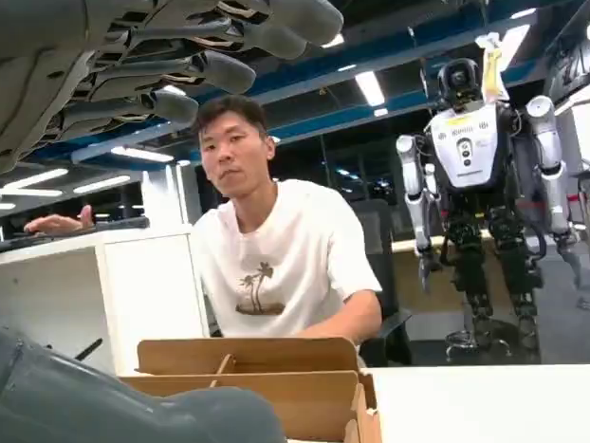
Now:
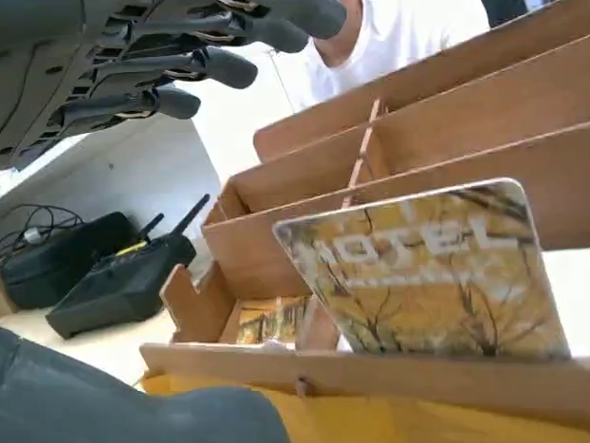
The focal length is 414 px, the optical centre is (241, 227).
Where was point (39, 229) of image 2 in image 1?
out of view
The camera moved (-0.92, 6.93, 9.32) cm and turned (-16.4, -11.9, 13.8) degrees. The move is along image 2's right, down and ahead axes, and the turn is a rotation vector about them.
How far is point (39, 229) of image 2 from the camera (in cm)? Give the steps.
Match in image 1: out of view, so can't triangulate
Depth by eye ≈ 97.8 cm
